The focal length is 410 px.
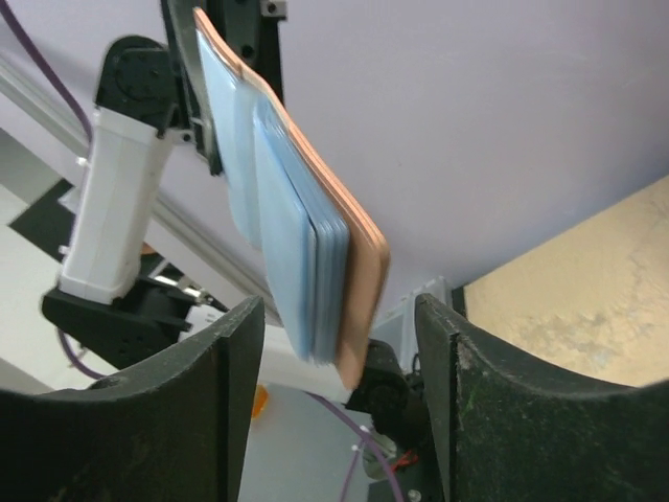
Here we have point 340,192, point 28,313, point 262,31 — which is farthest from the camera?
point 28,313

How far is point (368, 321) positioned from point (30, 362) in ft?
9.39

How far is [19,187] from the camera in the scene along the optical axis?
2.63 metres

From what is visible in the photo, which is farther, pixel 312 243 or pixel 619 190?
pixel 619 190

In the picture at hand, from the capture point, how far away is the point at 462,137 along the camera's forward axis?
0.59 metres

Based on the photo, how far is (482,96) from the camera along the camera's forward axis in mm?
553

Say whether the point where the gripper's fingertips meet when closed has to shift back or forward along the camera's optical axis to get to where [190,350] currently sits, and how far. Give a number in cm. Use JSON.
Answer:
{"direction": "back", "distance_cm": 5.7}

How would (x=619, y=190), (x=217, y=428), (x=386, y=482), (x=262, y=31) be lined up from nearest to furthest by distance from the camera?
(x=217, y=428) < (x=262, y=31) < (x=386, y=482) < (x=619, y=190)

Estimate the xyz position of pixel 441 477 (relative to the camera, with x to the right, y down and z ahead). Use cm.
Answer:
(2.6, 5.7, 10.5)

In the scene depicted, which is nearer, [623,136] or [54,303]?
[54,303]

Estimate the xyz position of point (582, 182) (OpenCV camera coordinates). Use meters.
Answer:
(0.350, -0.107, 0.590)

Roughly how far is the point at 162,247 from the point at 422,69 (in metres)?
0.56

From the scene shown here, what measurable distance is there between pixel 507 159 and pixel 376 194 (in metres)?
0.20

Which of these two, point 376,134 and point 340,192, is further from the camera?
point 376,134

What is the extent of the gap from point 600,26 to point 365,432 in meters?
0.58

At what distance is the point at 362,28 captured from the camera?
20.85 inches

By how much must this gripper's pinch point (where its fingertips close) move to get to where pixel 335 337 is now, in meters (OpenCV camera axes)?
(-0.001, 0.015, 0.005)

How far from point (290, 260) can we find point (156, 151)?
0.933 ft

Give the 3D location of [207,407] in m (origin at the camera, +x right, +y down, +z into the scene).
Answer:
(-0.027, 0.030, 0.082)

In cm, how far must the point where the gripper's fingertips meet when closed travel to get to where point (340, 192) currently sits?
4.7

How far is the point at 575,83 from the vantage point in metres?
0.52

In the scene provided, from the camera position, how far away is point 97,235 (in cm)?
37.8

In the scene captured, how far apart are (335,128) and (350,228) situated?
533mm

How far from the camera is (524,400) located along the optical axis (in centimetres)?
5.6

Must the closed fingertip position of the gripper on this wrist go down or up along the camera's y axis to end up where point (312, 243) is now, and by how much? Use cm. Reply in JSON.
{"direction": "up", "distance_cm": 2.0}

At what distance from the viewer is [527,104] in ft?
1.80

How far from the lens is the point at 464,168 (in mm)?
617
